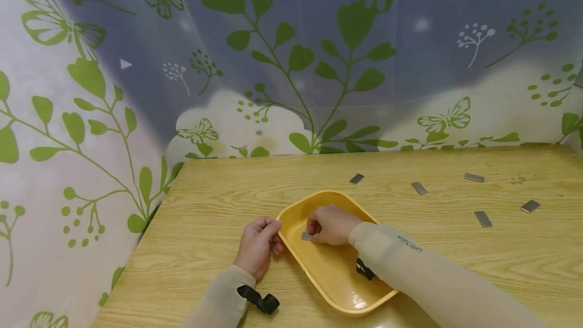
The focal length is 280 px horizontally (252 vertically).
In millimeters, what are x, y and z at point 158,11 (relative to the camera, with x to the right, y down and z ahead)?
(-251, -320, 518)

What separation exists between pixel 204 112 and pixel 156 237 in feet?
1.14

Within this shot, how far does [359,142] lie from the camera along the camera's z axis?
28.78 inches

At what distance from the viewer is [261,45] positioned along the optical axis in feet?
1.74

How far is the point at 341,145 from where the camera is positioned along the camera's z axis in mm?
746

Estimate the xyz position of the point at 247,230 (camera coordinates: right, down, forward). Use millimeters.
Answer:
(-81, 137, 527)

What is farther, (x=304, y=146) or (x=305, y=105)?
(x=304, y=146)

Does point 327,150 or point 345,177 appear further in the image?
point 327,150

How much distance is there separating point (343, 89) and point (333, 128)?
13.6 centimetres

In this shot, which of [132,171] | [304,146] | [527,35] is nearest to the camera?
[527,35]

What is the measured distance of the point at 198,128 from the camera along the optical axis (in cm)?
74.3

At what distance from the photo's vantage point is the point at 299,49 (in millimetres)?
524

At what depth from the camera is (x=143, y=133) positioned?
65.5 cm

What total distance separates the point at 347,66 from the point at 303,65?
85 millimetres

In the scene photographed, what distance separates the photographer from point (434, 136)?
0.67m

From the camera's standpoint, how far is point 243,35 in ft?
1.72

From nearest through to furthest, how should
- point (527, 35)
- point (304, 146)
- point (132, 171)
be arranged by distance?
1. point (527, 35)
2. point (132, 171)
3. point (304, 146)

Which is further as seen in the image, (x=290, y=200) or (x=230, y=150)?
(x=230, y=150)

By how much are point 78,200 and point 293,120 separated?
18.15 inches

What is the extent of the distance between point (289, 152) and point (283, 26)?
0.37m

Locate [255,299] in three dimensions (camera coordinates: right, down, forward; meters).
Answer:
(-0.057, 0.239, 0.454)

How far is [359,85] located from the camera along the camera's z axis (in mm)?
568

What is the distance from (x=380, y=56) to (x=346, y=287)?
0.47m
